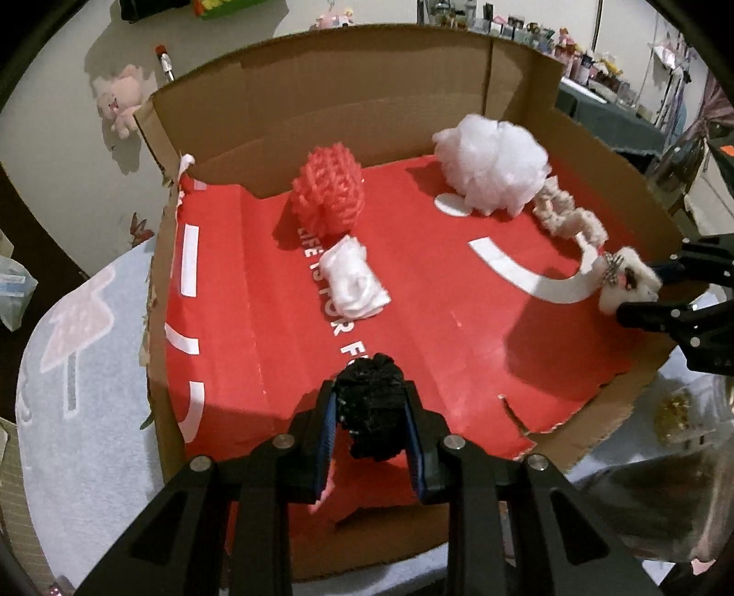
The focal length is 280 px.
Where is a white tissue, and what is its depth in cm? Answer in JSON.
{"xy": [358, 292], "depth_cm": 15.1}
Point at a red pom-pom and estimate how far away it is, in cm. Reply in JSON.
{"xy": [327, 197], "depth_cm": 15.6}
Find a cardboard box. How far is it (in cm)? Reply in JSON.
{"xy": [378, 90], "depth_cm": 17.1}
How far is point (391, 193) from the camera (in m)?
0.21
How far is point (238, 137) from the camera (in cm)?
16.4
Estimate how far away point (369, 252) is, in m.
0.19
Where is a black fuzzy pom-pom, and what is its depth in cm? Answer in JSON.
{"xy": [370, 388], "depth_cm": 10.8}
